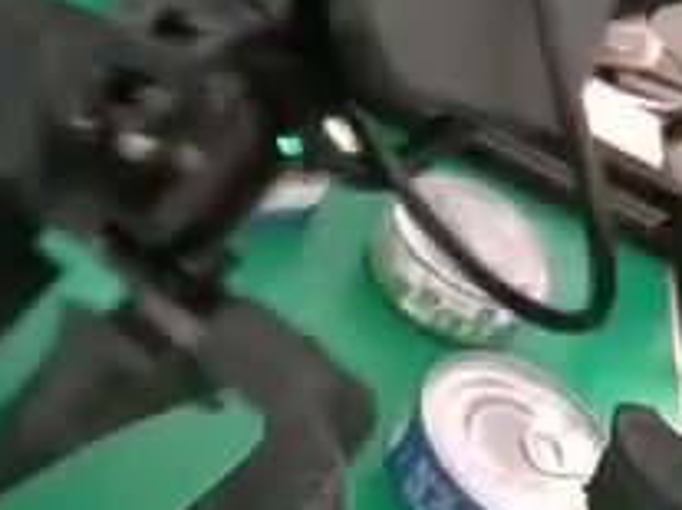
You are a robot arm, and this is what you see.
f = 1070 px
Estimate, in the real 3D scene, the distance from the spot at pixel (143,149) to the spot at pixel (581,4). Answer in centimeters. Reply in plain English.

In the real scene, the spot at pixel (143,149) and the spot at pixel (581,4) are separated by 10.3 centimeters, point to point.

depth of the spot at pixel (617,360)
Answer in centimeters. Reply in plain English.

The range from the camera to the spot at pixel (617,360) is 53.2 centimeters.

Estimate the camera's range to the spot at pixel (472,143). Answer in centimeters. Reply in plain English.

The distance between the lens and the spot at pixel (472,143) is 59.6 centimeters.

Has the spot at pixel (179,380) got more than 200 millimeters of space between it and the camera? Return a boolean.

true

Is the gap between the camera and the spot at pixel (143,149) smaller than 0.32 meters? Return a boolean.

true

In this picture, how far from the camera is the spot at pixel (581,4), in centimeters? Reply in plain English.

The spot at pixel (581,4) sits 23.6 centimeters from the camera.

